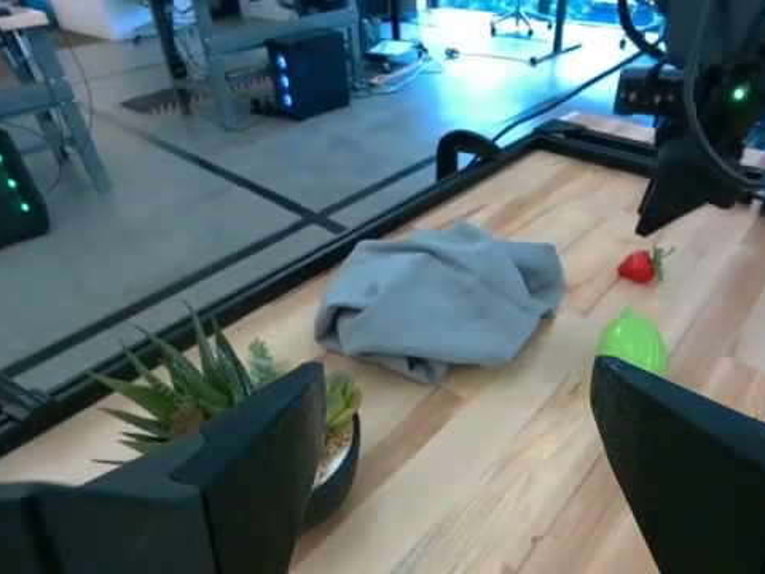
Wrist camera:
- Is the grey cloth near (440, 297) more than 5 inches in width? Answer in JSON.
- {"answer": true}
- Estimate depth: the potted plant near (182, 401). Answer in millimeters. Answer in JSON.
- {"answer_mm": 284}
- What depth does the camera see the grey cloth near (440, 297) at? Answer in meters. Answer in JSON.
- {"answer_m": 0.430}
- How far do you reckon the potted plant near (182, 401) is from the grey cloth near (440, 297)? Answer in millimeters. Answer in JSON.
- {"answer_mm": 217}
